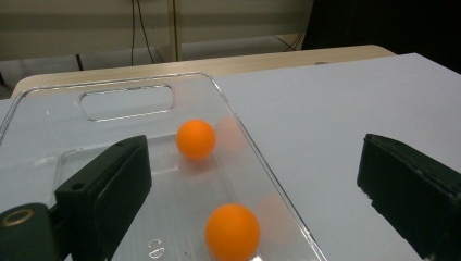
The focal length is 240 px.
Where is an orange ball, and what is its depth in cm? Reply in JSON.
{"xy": [233, 225], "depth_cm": 16.6}
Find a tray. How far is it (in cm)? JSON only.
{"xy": [61, 126], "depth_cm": 23.0}
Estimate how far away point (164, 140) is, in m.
0.271
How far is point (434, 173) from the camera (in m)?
0.062
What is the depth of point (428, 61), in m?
0.527
